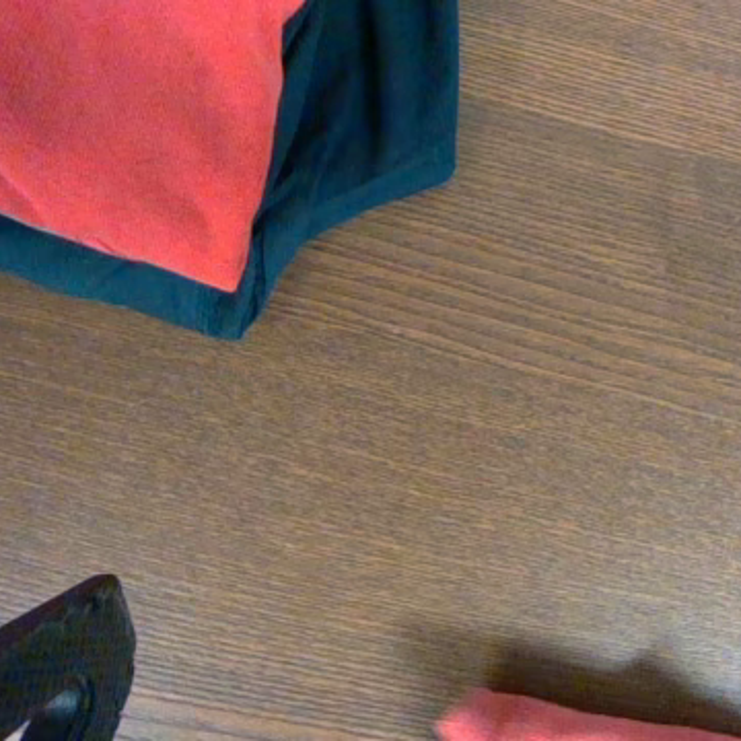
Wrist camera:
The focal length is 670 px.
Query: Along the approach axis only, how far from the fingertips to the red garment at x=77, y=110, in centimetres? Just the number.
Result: 10.1
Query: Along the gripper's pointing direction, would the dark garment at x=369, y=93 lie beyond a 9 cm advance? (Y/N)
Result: Y
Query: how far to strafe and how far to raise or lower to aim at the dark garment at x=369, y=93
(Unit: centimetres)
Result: 3.5 left / 5.6 up
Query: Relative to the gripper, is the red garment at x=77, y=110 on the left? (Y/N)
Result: Y
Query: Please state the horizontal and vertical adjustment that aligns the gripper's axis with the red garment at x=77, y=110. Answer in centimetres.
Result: 9.2 left / 5.9 up
